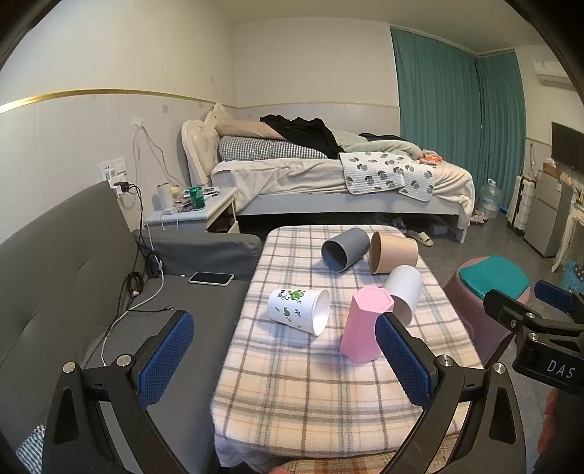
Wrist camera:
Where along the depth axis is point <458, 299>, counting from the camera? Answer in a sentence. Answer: Its depth is about 44.7 cm.
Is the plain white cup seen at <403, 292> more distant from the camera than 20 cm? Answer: yes
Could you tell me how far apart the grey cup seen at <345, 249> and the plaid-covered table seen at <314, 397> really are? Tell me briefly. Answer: Looks like 28.2 cm.
